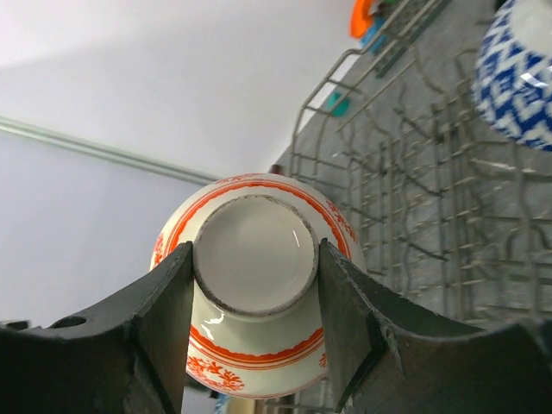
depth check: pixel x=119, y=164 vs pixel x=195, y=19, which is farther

pixel x=119, y=164

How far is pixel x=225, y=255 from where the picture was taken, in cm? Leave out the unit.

14.0

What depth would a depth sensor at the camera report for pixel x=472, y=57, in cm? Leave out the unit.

35.7

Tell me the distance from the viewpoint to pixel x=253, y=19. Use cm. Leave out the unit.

59.6

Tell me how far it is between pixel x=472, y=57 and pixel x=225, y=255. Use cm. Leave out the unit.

33.8

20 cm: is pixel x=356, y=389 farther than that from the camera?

no

